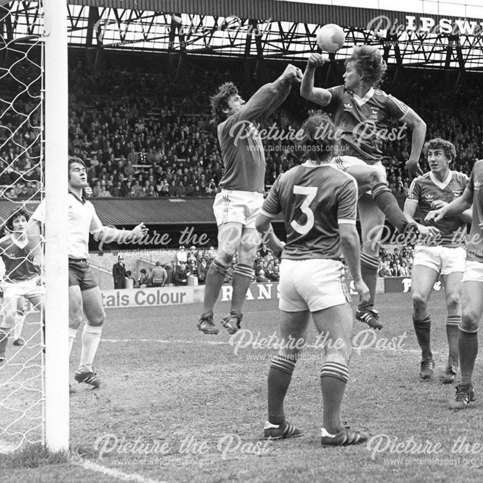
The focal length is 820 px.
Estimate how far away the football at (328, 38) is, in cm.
744.9
